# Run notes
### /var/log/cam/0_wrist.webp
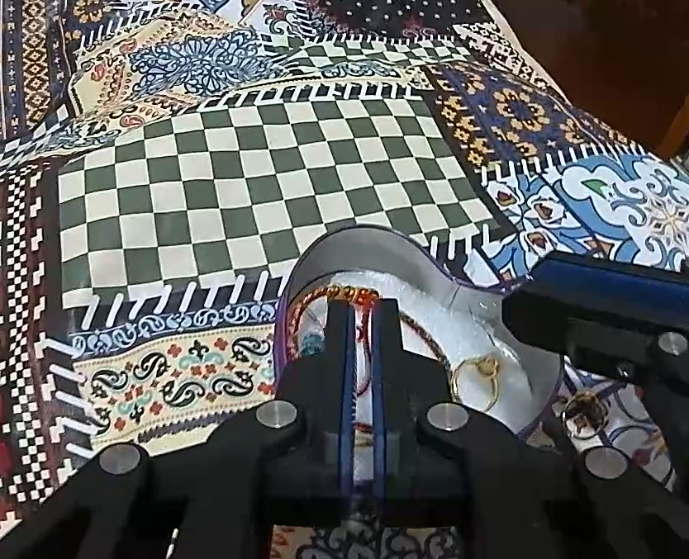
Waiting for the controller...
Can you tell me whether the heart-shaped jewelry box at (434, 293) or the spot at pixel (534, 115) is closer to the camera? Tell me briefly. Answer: It looks like the heart-shaped jewelry box at (434, 293) is nearer.
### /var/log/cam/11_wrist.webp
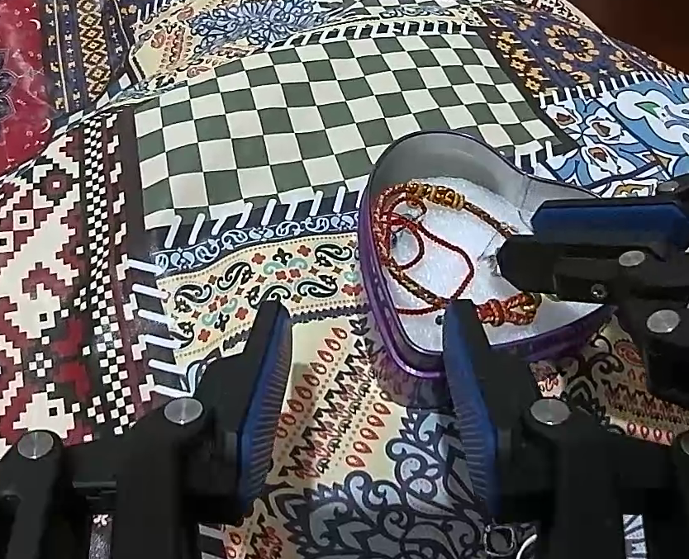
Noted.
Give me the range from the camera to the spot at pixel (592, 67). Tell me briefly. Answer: Its depth is about 28.4 cm.
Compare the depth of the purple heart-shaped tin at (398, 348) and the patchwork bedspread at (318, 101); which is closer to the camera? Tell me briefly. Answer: That would be the purple heart-shaped tin.
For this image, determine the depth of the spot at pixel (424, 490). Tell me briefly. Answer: Roughly 14.1 cm from the viewpoint.
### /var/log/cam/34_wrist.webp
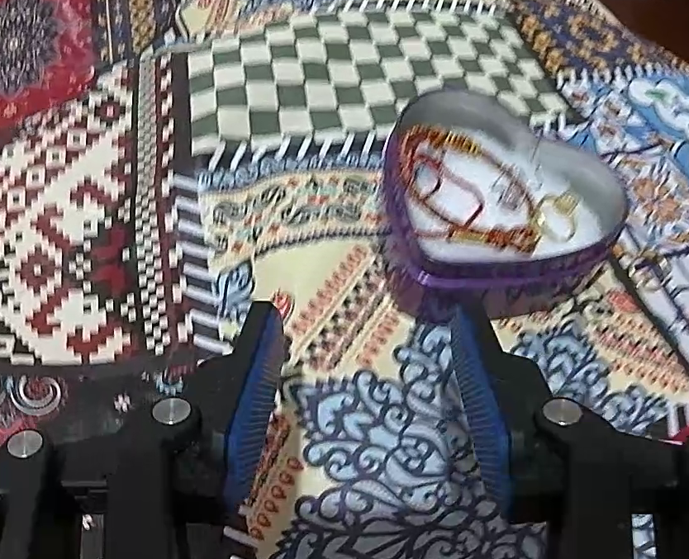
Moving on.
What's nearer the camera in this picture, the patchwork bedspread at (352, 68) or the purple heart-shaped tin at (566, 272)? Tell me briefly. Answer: I'd say the purple heart-shaped tin.
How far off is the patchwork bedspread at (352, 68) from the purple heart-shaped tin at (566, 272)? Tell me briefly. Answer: Roughly 15.5 cm in a straight line.
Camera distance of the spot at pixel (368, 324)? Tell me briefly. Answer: Somewhere near 17.6 cm.
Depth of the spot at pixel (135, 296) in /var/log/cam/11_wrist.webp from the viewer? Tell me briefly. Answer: Approximately 18.3 cm.
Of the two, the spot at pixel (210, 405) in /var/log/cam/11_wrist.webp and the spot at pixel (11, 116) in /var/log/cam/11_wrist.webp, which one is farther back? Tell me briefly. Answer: Farther: the spot at pixel (11, 116) in /var/log/cam/11_wrist.webp
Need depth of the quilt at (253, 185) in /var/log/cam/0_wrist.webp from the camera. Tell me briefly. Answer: The camera is 22.8 cm from the quilt at (253, 185) in /var/log/cam/0_wrist.webp.
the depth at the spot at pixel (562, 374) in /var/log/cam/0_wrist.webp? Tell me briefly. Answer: Approximately 16.4 cm.
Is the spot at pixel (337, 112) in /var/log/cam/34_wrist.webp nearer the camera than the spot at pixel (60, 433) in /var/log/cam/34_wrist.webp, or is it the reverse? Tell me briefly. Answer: Going with the spot at pixel (60, 433) in /var/log/cam/34_wrist.webp.
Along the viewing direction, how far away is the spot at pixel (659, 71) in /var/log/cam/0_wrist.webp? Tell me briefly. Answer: Maybe 154.4 cm.
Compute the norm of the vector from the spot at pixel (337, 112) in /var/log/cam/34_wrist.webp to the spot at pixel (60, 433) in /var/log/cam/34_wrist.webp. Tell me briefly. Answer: Close to 18.7 cm.
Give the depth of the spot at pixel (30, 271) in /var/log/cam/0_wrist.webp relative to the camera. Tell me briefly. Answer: It's roughly 18.4 cm from the lens.
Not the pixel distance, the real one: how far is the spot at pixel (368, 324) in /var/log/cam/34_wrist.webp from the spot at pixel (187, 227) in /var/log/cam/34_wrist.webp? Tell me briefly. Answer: Estimated: 8.6 cm.
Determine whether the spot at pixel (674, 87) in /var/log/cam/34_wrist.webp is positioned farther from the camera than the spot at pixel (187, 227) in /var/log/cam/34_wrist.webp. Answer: yes
